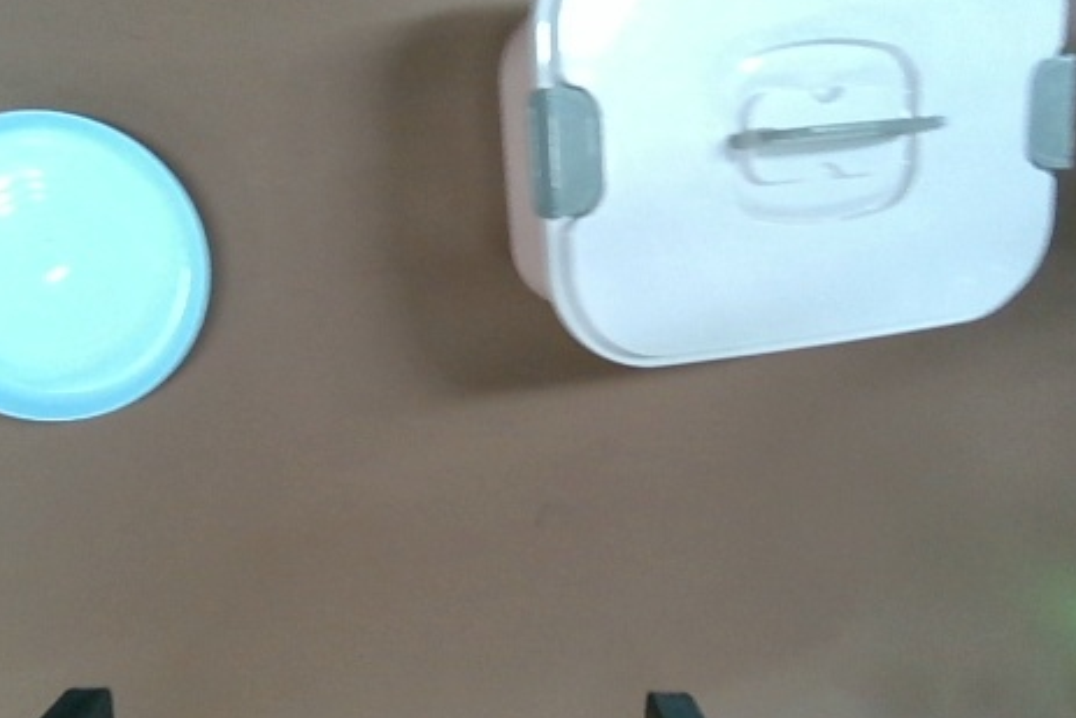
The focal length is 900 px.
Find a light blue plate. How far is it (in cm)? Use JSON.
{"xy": [42, 254], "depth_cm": 54.5}
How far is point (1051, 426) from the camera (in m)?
0.777
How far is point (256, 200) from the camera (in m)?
0.576
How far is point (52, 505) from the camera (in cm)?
58.2
